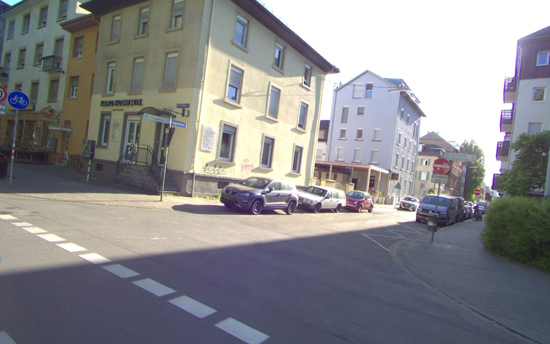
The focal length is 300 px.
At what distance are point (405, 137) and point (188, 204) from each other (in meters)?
36.3

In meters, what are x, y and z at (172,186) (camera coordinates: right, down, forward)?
(-4.73, 0.67, 13.98)

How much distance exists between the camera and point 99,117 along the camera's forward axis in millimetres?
18228

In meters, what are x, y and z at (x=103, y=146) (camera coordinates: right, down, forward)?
(-10.20, -1.45, 18.08)

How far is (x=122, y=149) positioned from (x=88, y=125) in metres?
6.01

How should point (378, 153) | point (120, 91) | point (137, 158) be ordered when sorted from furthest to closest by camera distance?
1. point (378, 153)
2. point (120, 91)
3. point (137, 158)

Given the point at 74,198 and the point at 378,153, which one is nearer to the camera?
the point at 74,198

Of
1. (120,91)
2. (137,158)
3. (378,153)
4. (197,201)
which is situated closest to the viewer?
(197,201)

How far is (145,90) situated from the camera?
626 inches

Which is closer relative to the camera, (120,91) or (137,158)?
(137,158)

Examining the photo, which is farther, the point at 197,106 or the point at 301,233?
the point at 197,106

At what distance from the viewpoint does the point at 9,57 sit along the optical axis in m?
30.0

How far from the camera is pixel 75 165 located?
2055cm

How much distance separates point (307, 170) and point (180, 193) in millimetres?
10874

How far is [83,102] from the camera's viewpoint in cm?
2099

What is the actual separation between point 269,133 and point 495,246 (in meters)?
12.6

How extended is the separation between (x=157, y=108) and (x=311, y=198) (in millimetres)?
9413

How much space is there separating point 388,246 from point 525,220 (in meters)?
3.66

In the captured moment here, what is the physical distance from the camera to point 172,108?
14723mm

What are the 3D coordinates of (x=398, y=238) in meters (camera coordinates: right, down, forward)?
(4.86, 2.49, 11.54)

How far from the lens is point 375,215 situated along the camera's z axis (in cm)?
2123

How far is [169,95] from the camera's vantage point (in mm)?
14848

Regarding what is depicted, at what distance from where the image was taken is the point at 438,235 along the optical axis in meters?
13.3
